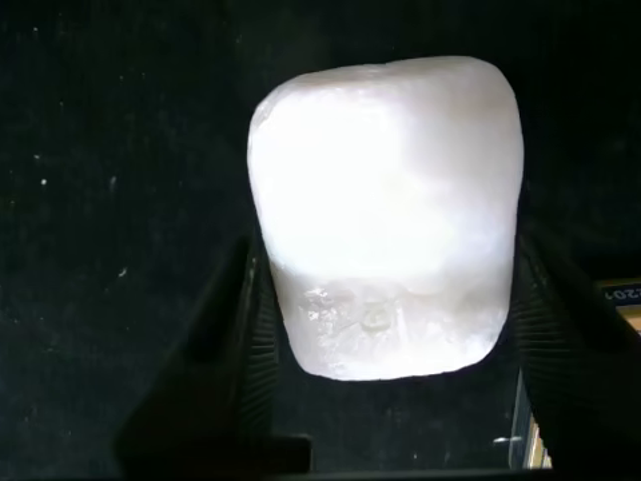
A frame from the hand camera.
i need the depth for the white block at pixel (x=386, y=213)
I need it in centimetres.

roughly 9.9 cm

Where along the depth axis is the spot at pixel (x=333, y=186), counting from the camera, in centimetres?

roughly 9.7 cm

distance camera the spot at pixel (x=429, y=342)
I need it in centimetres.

roughly 11.9 cm

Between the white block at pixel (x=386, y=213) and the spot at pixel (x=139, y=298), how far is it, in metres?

roughly 0.080 m

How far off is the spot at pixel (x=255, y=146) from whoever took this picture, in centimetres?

roughly 9.9 cm

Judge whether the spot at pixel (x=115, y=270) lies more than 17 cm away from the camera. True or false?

false

